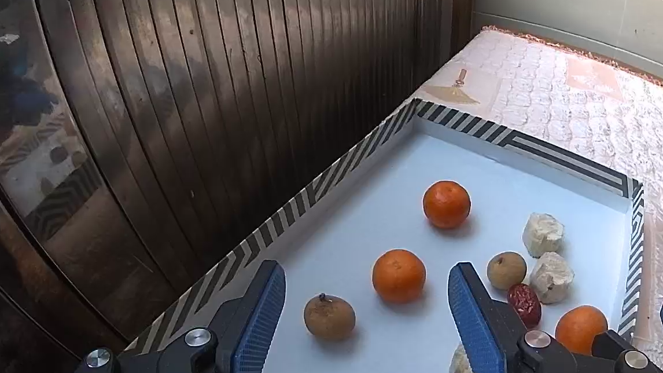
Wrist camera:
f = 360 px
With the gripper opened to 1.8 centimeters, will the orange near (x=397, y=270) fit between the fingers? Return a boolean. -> false
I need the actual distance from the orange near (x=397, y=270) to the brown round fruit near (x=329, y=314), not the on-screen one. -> 4.5 centimeters
